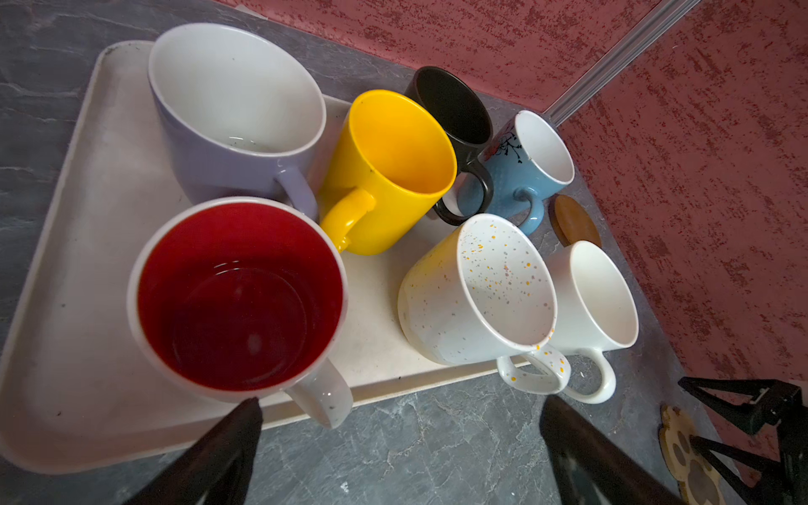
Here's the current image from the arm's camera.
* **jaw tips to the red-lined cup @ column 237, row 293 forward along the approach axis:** 9 cm
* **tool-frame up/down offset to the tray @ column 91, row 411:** 4 cm down
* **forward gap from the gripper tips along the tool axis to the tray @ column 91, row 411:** 3 cm
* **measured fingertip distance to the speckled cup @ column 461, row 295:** 8 cm
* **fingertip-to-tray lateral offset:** 15 cm left
